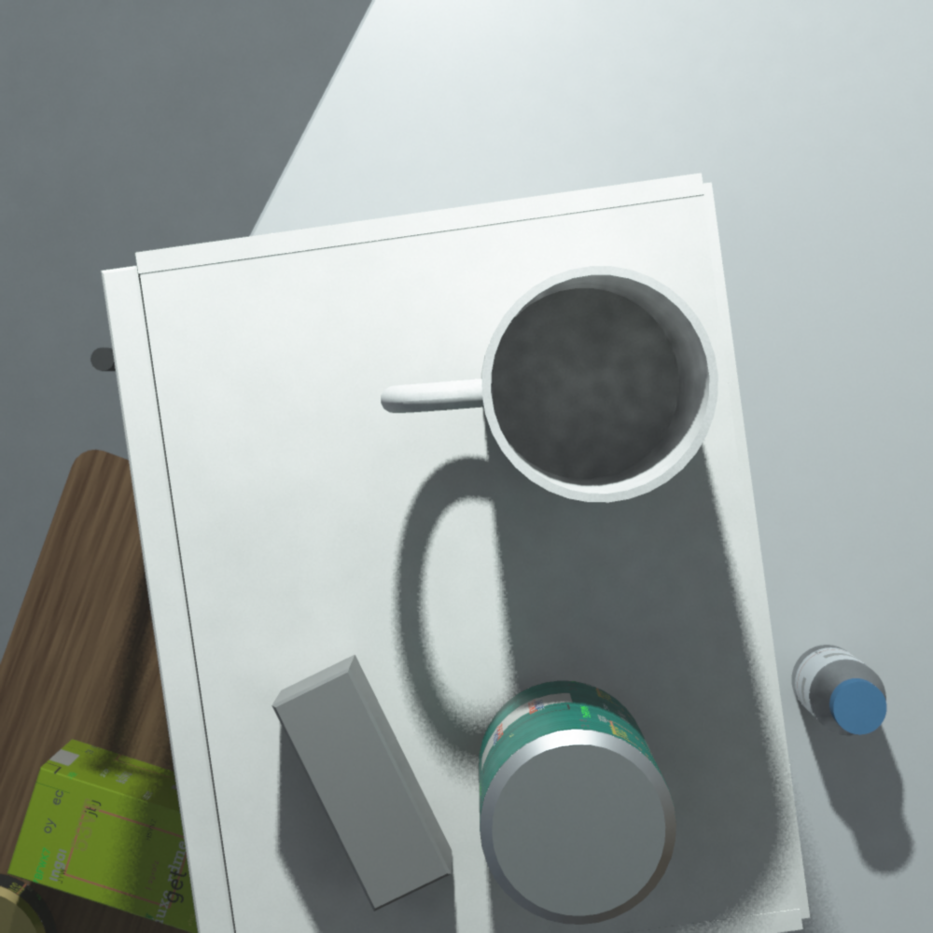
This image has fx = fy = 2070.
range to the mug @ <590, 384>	0.802 m
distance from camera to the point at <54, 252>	1.877 m
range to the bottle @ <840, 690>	1.160 m
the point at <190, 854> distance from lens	0.814 m
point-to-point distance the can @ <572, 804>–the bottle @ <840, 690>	0.501 m
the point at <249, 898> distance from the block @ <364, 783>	0.082 m
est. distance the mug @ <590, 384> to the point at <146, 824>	0.502 m
